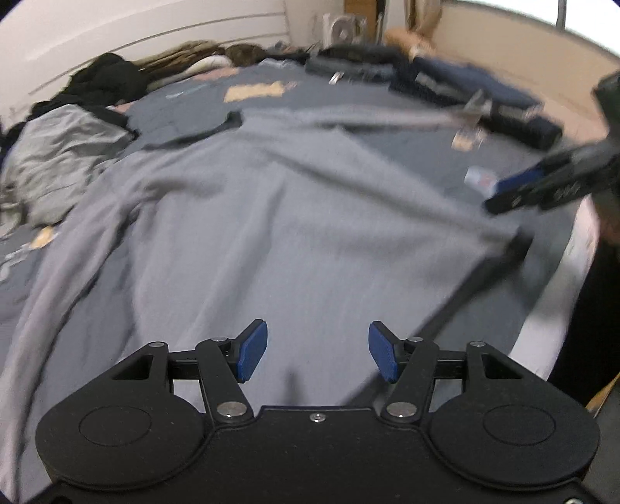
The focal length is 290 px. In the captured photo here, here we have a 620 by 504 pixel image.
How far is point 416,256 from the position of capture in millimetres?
268

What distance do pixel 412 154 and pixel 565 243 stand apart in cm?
28.8

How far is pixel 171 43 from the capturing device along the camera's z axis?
46.46 inches

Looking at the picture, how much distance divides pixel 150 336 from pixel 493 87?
0.809m

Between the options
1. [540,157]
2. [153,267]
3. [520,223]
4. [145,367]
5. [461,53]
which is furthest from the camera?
[461,53]

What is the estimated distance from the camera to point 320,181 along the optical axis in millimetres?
373

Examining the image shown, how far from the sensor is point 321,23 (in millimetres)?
1701

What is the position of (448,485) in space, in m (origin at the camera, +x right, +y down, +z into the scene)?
(0.024, 0.043, 0.037)

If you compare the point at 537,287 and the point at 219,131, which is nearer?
the point at 537,287

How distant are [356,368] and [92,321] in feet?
0.868

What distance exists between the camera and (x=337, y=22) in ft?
4.876

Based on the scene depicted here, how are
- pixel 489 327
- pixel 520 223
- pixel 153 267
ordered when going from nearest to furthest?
pixel 489 327, pixel 153 267, pixel 520 223

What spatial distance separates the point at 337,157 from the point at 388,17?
6.436 ft

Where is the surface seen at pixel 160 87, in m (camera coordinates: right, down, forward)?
(-0.760, -0.811, 1.070)

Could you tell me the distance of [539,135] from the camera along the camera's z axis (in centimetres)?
46.7

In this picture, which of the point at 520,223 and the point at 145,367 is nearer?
the point at 145,367

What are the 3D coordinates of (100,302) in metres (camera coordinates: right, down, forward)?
(-0.235, 0.050, 0.245)

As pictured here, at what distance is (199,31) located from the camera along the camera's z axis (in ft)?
4.059

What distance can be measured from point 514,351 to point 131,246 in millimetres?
419

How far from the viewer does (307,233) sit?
302mm

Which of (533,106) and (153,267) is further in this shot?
(533,106)

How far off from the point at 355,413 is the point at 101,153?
0.689 meters

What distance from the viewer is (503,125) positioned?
526 mm
